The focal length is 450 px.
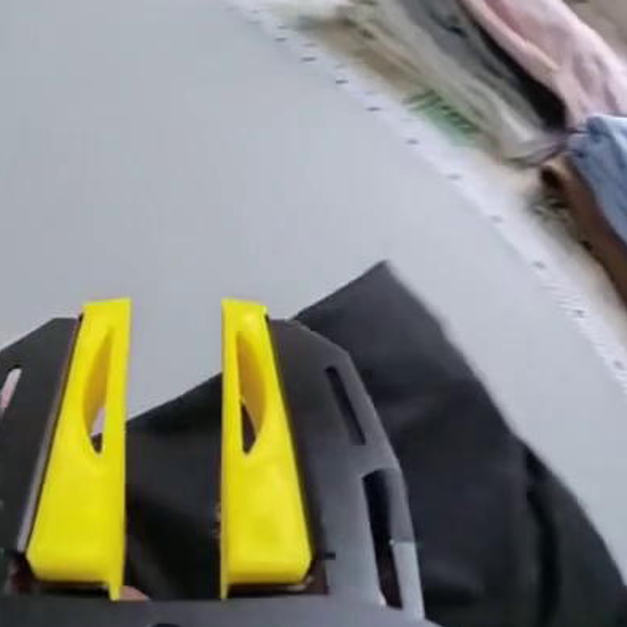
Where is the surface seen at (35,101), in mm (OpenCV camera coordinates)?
(-312, -255, 413)

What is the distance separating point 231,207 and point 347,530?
0.348 metres

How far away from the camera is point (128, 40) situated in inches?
20.13

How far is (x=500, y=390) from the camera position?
0.349 metres

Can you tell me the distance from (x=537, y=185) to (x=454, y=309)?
10.68 inches

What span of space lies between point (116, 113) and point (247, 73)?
0.583 feet

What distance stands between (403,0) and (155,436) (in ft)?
2.189

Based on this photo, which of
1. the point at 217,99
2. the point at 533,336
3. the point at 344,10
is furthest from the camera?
the point at 344,10

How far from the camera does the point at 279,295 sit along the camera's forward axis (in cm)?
34.9

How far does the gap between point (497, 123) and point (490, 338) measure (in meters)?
0.325

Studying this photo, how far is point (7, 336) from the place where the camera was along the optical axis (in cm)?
27.5

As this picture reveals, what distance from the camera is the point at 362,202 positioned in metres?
0.423

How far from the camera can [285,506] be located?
0.235 ft

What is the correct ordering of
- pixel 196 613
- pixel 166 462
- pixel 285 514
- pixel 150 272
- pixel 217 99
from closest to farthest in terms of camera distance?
1. pixel 196 613
2. pixel 285 514
3. pixel 166 462
4. pixel 150 272
5. pixel 217 99

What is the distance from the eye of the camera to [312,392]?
0.094 metres

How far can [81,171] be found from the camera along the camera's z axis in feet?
1.216

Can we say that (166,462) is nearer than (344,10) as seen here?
Yes

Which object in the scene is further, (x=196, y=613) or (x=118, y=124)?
(x=118, y=124)

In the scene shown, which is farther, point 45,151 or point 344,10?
point 344,10

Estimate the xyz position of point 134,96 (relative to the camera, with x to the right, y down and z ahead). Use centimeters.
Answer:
(-19.4, -25.3, 44.5)

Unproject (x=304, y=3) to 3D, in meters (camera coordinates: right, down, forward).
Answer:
(0.017, -0.529, 0.671)

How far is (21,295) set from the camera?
29.5 centimetres

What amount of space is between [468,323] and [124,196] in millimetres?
319
